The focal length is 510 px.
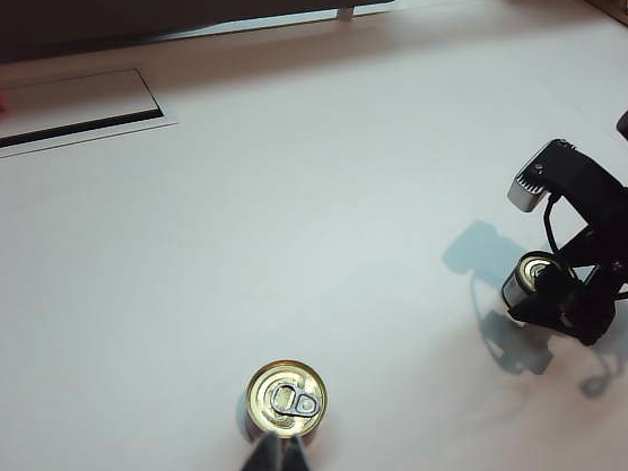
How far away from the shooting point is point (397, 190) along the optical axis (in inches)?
21.30

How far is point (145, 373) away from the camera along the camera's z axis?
376 millimetres

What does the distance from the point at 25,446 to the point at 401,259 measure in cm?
32.5

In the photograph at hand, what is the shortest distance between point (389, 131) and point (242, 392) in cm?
35.9

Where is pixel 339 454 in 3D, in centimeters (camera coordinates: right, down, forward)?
(1.8, 15.3, 35.5)

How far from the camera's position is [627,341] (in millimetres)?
453

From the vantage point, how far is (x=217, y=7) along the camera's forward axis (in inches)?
25.14

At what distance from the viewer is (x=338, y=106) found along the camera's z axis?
622mm

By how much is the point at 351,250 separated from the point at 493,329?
5.65 inches

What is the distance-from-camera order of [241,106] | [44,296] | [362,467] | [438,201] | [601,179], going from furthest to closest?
[241,106] > [438,201] > [44,296] > [601,179] > [362,467]

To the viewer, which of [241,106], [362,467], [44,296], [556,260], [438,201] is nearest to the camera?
[362,467]

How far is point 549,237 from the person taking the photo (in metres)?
0.447

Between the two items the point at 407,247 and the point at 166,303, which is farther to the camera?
the point at 407,247

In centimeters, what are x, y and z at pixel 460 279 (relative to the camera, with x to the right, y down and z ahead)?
(13.6, 4.1, 47.3)

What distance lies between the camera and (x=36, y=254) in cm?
43.0

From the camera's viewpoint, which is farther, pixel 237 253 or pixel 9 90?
pixel 9 90

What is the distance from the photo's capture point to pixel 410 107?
64.2 cm

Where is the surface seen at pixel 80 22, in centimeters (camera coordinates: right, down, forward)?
(-25.4, -23.2, 57.7)

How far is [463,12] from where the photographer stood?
83.4 cm

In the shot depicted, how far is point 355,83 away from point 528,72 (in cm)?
27.1

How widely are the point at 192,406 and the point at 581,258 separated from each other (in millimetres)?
324

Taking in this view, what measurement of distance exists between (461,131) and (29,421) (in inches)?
20.72

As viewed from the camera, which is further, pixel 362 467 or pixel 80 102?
pixel 80 102
